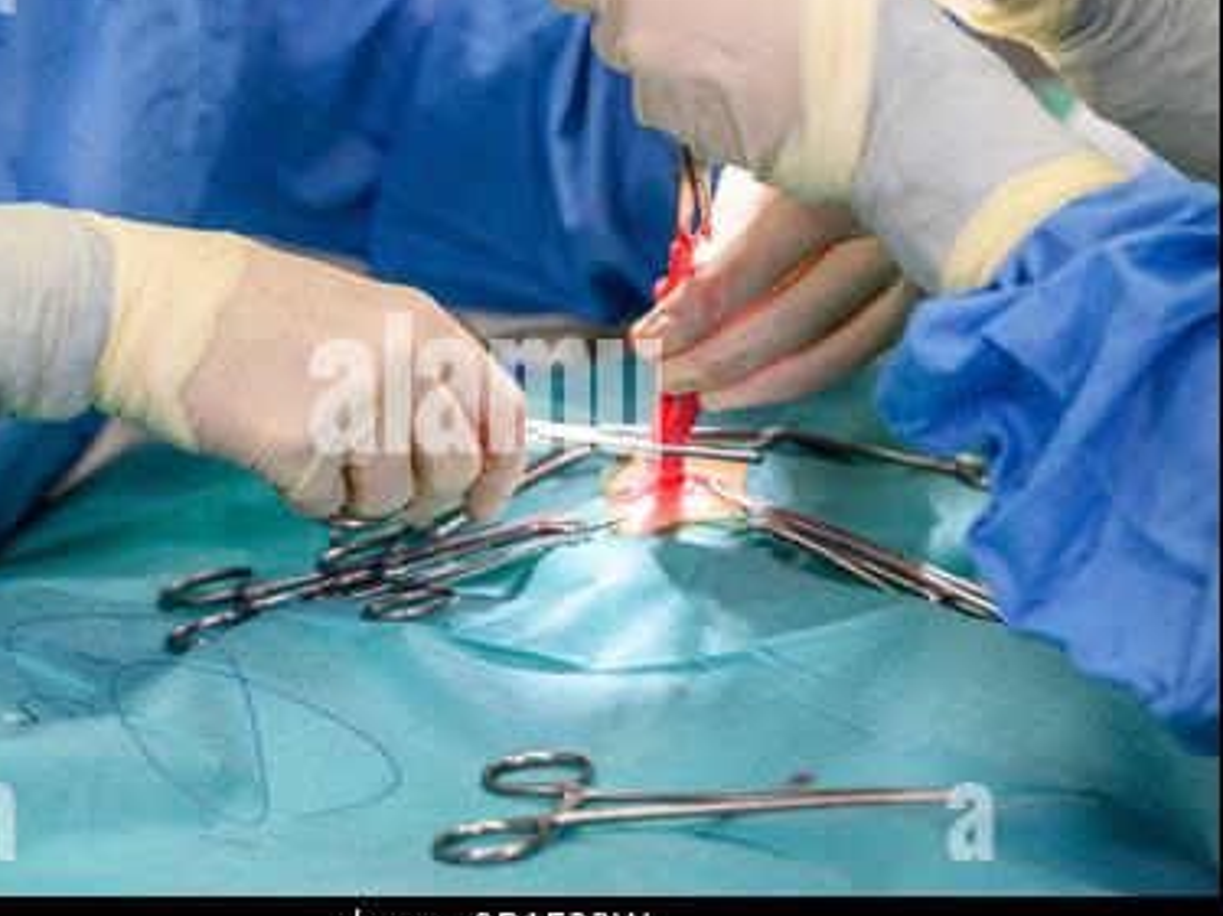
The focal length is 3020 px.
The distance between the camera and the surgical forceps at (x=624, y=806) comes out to 99.6 centimetres.
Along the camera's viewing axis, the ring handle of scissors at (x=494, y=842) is 98.4 centimetres out.
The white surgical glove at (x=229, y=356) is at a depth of 110.5 centimetres.
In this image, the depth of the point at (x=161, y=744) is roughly 104.3 centimetres.
